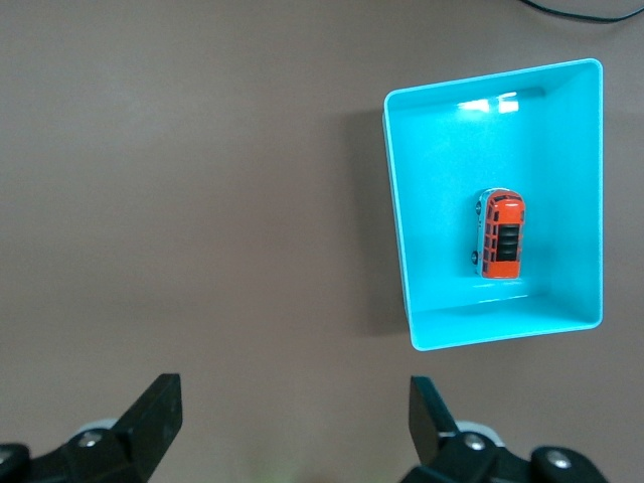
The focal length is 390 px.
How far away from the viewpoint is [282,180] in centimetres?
55.6

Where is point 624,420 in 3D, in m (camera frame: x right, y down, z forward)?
(0.485, 0.286, 0.624)

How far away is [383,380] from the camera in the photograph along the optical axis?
2.031ft

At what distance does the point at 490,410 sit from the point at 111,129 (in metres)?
0.72

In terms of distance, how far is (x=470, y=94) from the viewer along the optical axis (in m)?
0.50

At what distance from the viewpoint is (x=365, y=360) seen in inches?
24.09

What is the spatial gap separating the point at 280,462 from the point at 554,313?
49.4 cm

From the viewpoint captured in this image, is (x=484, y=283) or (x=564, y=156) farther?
(x=484, y=283)

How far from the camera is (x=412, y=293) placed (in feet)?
1.93

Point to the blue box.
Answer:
[403, 212]

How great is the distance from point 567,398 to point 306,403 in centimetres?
41.9

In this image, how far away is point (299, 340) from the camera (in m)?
0.61

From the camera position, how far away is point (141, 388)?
0.63m

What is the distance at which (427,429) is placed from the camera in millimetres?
122

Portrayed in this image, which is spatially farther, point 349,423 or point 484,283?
point 349,423

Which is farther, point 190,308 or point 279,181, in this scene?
point 190,308

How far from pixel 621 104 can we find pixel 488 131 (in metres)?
0.18

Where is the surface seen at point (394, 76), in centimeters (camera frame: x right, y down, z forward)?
(9.5, -22.4, 52.3)

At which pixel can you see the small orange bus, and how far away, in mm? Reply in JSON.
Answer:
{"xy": [502, 234], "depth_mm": 511}
